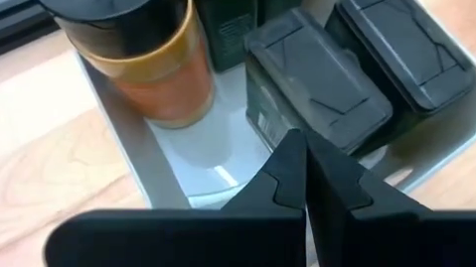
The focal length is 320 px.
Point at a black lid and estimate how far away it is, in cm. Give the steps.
Location: (333, 94)
Edge pixels: (272, 21), (368, 136)
Span in the image = sqrt((368 - 272)^2 + (136 - 21)^2) = 150 px
Actual span: about 5.7 cm
Distance = focal length * actual span / span in the image = 320 * 5.7 / 150 = 12.2 cm
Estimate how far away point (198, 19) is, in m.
0.146
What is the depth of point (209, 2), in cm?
13.4
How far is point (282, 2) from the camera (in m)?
0.169
